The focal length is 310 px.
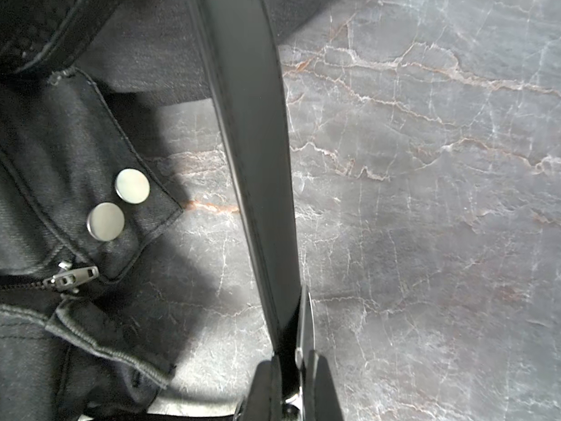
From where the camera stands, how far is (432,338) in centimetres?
15.8

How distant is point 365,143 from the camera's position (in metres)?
0.18

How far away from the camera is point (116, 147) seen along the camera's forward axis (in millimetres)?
152

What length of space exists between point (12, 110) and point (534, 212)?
0.25 metres

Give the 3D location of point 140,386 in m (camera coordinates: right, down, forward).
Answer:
(-0.067, 0.078, 0.145)

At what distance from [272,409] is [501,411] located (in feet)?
0.49

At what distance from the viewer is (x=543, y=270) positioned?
159 millimetres

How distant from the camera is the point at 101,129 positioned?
0.15 metres

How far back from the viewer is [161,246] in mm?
181

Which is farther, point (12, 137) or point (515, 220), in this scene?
point (515, 220)

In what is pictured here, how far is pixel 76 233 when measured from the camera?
13.6cm

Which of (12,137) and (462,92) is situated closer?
(12,137)

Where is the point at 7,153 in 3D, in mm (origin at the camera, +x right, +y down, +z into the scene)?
(-107, -21, 122)

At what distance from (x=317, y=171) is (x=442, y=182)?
7.0cm

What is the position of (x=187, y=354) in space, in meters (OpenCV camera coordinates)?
(-0.051, 0.075, 0.169)

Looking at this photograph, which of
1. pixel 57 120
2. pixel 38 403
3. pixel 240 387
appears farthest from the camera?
pixel 240 387

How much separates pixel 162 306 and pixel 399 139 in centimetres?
16.3

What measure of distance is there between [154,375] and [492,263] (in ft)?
0.59

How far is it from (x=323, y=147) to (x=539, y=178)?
0.12m

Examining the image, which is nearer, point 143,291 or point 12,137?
point 12,137

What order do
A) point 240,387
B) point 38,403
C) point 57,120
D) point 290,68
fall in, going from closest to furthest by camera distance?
point 38,403, point 57,120, point 240,387, point 290,68

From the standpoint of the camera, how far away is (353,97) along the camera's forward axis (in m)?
0.18

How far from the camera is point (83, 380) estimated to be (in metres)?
0.13
